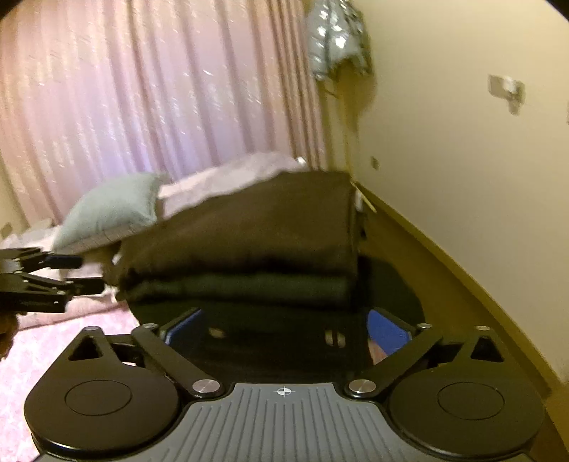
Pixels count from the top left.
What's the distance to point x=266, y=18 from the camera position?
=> 1.291 meters
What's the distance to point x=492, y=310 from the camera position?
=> 1.079 meters
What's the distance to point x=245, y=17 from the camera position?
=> 1.266 meters
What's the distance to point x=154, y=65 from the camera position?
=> 1.302 meters
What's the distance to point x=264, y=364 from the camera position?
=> 0.348 meters
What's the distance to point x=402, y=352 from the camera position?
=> 0.071 meters
